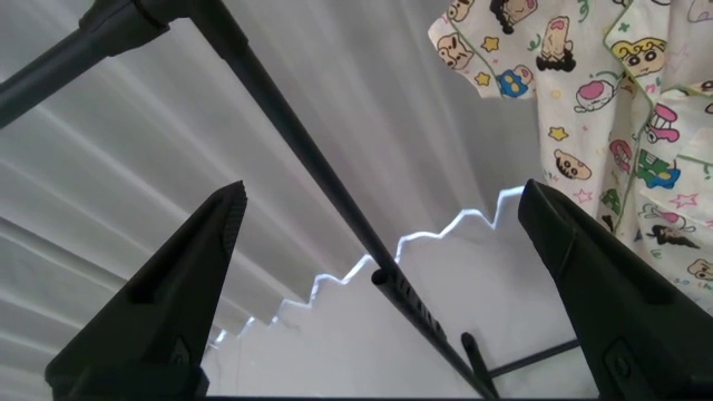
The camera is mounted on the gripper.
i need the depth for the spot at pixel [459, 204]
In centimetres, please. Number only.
129.4

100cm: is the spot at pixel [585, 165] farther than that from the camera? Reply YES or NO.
NO

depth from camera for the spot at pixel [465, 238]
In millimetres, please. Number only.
1280

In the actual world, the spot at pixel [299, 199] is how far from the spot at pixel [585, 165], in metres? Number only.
0.829

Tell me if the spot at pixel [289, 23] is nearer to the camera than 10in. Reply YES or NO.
NO

